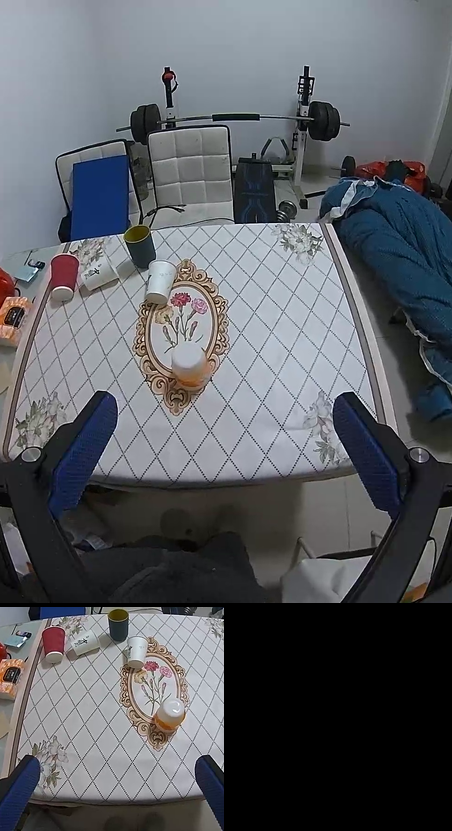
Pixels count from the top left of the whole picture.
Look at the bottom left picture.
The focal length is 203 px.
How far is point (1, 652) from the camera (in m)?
0.661
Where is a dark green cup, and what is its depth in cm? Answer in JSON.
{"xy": [118, 625], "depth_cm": 65.1}
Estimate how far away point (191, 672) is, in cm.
65.0
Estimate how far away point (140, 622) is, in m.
0.773
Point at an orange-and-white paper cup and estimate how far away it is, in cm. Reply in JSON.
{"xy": [169, 714], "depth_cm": 49.1}
